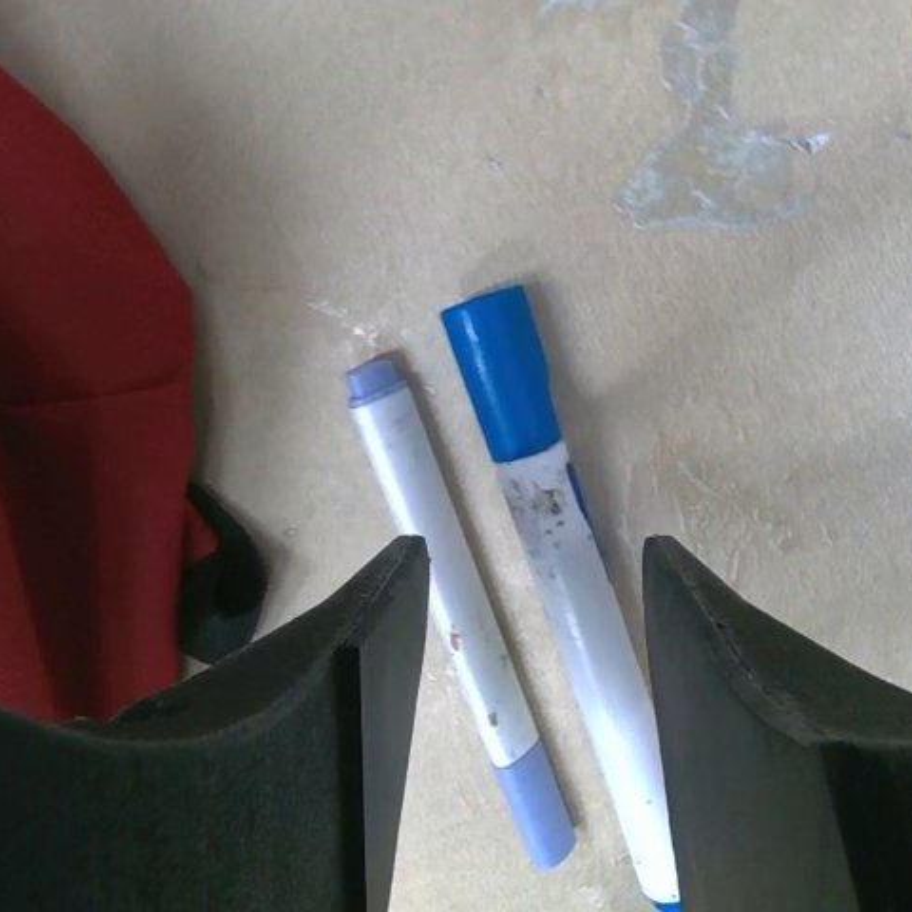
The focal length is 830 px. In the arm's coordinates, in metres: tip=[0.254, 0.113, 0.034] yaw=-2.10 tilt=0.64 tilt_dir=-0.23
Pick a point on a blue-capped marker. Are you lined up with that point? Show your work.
Blue-capped marker: pixel (491, 331)
Going straight down, the gripper lands at: (550, 527)
Error right in the picture ≈ -0.012 m
Error up in the picture ≈ 0.038 m
Picture right, in the arm's axes = (cos(yaw), sin(yaw)) = (cos(-2.10), sin(-2.10)) = (-0.505, -0.863)
Picture up, in the arm's axes = (-sin(yaw), cos(yaw)) = (0.863, -0.505)
Move = error right * picture right + error up * picture up = -0.012 * (-0.505, -0.863) + 0.038 * (0.863, -0.505) = (0.039, -0.009) m
New position = tip + move = (0.254, 0.113) + (0.039, -0.009) = (0.293, 0.104) m
Distance to move = sqrt(0.039^2 + (-0.009)^2) = 0.040 m
Lined up (within 0.02 m)? 0.040 >= 0.02, so no
